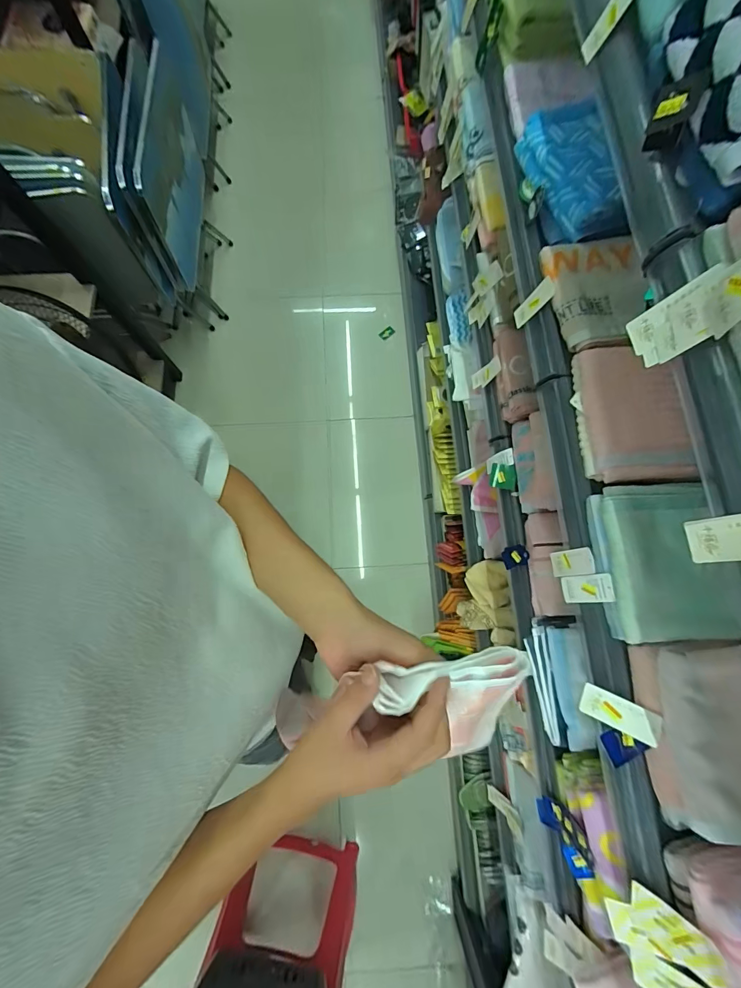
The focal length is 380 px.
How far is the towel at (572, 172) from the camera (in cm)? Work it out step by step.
Edge pixels: (550, 109), (586, 241)
Actual size ≈ 21.5 cm
Size in pixels = √((586 - 550)² + (241 - 109)²) = 137 px
Distance from the camera = focal length · actual size / size in pixels = 380 · 21.5 / 137 = 59.6 cm
